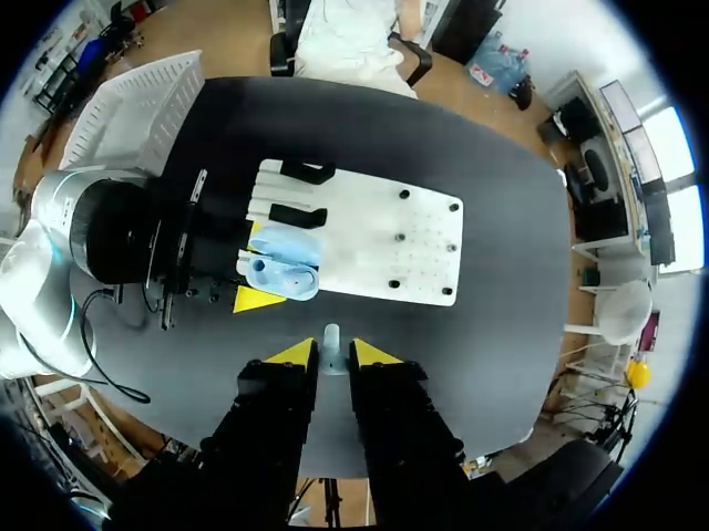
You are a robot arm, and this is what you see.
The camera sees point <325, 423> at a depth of 27.5 cm.
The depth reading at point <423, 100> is 117.7 cm.
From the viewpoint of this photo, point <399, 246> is 29.9 cm away.
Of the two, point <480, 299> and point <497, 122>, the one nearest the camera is point <480, 299>.
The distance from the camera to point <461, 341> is 30.5 cm.
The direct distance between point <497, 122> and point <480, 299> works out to 171.5 cm.
